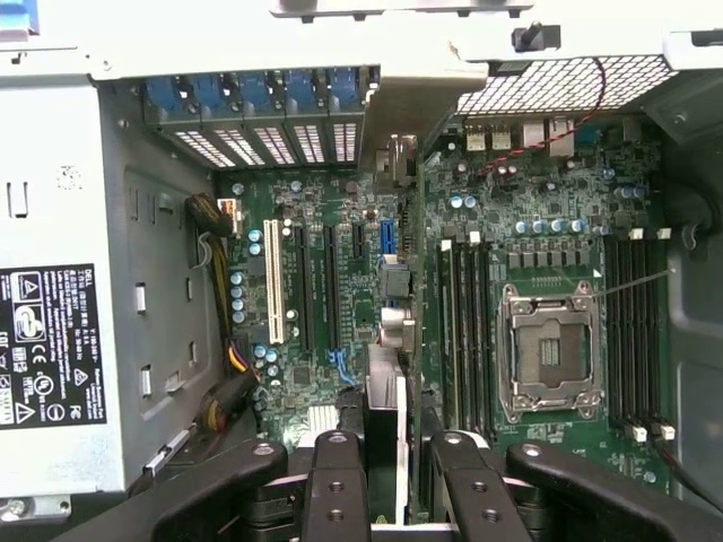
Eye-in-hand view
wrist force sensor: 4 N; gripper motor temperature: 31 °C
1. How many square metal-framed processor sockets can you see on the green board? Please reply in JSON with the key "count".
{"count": 1}
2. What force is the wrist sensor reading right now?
It reads 4 N.
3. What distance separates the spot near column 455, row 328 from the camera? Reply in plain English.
Seen from the camera, the spot near column 455, row 328 lies at a depth of 321 mm.
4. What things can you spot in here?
I can see green circuit boards, expansion slots, a processor socket, long black memory slots, bundled cables, a labelled metal box, blue clips, metal grilles and a black gripper.
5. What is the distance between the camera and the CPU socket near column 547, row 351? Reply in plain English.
Relative to the camera, the CPU socket near column 547, row 351 sits at a depth of 324 mm.
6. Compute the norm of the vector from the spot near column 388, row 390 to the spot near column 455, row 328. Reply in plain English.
The spot near column 388, row 390 and the spot near column 455, row 328 are 198 mm apart.
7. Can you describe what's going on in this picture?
The camera looks down into an open computer case with green circuit boards full of slots, connectors and small components. A big metal box with a black label is on the left, and black gripper fingers reach in from the bottom edge.
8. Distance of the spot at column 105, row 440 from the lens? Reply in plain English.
The z-distance from the camera to the spot at column 105, row 440 is 177 mm.
